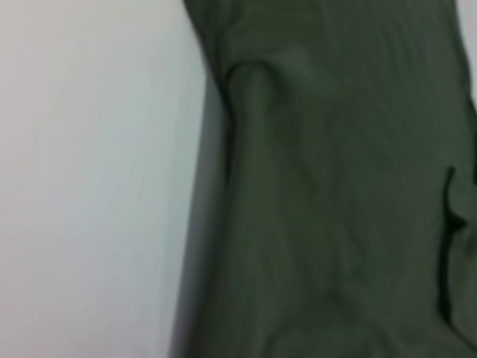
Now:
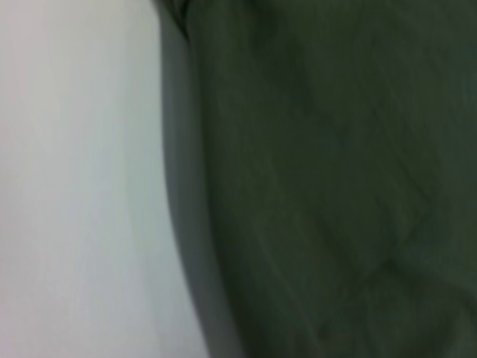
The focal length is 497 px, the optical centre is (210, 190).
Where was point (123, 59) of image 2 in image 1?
[183, 92]
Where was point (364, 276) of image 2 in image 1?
[316, 297]
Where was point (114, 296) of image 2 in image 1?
[156, 256]
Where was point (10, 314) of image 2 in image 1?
[91, 246]
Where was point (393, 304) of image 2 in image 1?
[332, 325]
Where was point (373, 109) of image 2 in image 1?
[333, 178]
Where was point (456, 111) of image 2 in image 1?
[385, 197]
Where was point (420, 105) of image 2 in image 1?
[363, 185]
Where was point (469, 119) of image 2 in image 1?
[393, 205]
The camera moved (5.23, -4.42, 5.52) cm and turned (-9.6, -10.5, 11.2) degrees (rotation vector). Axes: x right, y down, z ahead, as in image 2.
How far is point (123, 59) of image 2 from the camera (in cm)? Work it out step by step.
In image 1: (183, 92)
Lens distortion: small
With the camera's turn undone = (183, 92) rotated by (9.6, 10.5, -11.2) degrees = (247, 0)
Shift in x = 247 − 123 = 124 px
Pixels from centre = 247 − 210 = 37 px
Depth = (focal length × move right − pixels from centre × move ahead) ÷ shift = (497 × 5.23 − 37 × 5.52) ÷ 124 = (2599.31 − 204.24) ÷ 124 = 2395.07 ÷ 124 = 19.3 cm
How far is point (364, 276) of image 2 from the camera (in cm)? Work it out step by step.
In image 1: (316, 297)
Lens distortion: small
With the camera's turn undone = (316, 297) rotated by (9.6, 10.5, -11.2) degrees = (425, 184)
Shift in y = 184 − 276 = -92 px
Pixels from centre = 184 − 190 = -6 px
Depth = (focal length × move down − pixels from centre × move ahead) ÷ shift = (497 × (-4.42) − (-6) × 5.52) ÷ (-92) = (-2196.74 − (-33.12)) ÷ (-92) = -2163.62 ÷ (-92) = 23.5 cm
